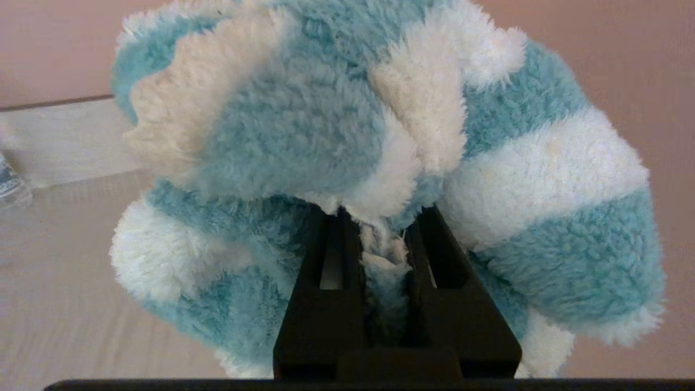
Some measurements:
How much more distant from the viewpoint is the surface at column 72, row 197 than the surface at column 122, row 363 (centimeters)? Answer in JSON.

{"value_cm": 21.7}

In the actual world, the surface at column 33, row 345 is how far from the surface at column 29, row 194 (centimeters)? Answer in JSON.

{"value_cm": 32.8}

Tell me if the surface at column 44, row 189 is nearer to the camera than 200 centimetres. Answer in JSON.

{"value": true}

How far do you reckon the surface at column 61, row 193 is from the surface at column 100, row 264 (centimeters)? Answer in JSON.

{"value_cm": 22.3}

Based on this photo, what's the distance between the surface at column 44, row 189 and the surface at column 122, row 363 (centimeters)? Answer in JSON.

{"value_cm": 42.9}

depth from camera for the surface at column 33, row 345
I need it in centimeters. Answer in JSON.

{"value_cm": 41.7}

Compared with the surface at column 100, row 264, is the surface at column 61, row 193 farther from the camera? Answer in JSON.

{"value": true}

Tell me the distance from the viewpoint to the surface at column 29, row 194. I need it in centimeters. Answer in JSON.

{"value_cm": 61.3}

